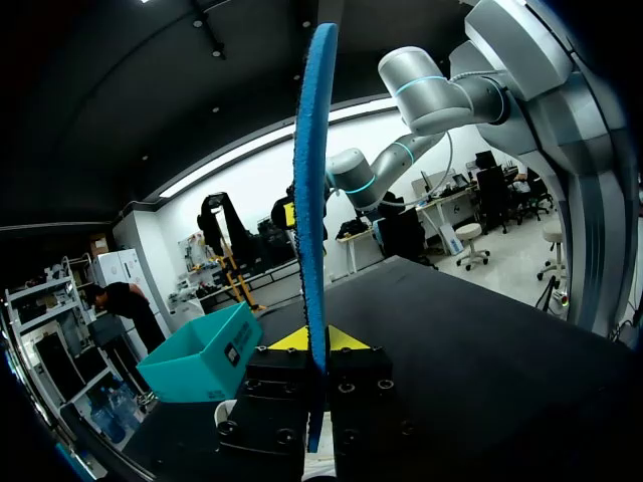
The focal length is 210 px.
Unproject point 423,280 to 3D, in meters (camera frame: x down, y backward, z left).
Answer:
(0.111, -0.620, -0.333)

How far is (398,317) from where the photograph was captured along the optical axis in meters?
0.493

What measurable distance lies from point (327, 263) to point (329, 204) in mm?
892

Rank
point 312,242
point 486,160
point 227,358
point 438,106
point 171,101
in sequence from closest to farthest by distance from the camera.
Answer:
point 312,242, point 438,106, point 227,358, point 171,101, point 486,160

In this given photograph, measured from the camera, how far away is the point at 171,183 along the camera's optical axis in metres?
2.613

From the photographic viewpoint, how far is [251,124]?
8.804ft

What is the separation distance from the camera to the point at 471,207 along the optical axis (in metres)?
2.971

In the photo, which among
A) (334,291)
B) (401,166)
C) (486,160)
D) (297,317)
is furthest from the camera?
(486,160)

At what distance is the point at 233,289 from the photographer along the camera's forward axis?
103.41 inches

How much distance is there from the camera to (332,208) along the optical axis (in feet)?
10.291

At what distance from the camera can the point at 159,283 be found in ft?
8.695

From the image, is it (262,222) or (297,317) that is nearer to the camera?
(297,317)

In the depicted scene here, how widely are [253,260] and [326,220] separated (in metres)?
1.212

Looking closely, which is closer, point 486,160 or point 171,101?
point 171,101

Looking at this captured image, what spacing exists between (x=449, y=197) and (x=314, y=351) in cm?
323.9

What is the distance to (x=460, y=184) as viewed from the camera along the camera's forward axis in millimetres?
2968

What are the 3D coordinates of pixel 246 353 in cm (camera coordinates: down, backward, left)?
(31.7, -54.1, 21.5)

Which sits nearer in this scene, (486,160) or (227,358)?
(227,358)

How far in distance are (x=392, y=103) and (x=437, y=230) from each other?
7.320ft

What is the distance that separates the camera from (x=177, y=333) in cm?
60.6

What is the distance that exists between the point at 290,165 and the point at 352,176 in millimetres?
2852

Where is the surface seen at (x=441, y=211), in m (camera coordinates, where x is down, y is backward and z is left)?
(-0.495, -2.646, -1.731)

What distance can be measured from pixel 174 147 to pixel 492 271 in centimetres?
462.9
